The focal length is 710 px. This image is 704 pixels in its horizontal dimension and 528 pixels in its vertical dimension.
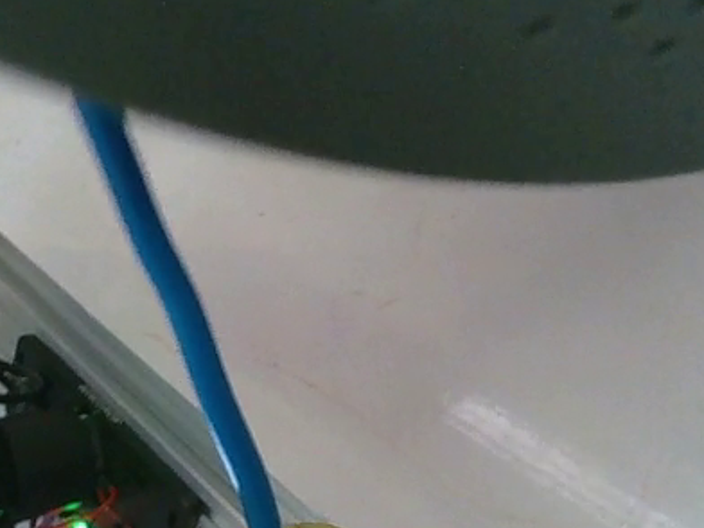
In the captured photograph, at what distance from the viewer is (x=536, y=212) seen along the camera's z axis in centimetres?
25.8

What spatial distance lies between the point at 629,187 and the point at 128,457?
303 millimetres

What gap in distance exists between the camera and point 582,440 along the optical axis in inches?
9.76

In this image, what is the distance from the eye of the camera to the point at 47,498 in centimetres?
37.3

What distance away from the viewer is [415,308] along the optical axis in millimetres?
288

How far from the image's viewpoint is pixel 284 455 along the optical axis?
1.092 feet

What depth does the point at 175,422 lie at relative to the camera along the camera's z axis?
1.268 feet

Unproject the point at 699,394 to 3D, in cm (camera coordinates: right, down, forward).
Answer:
(10.8, 4.1, 22.6)

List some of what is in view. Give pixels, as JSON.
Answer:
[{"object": "blue cable", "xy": [191, 338]}]

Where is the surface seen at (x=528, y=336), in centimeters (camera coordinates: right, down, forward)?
(6.3, 2.7, 25.9)

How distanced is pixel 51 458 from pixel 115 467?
4.0 cm

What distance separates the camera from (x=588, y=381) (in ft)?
0.809

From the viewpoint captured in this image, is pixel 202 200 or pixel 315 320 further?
pixel 202 200

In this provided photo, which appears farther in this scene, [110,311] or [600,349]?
[110,311]

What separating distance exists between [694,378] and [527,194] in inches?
3.22

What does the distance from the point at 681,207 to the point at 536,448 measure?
96 mm

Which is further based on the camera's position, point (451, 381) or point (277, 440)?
point (277, 440)

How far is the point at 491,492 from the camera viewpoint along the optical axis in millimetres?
268
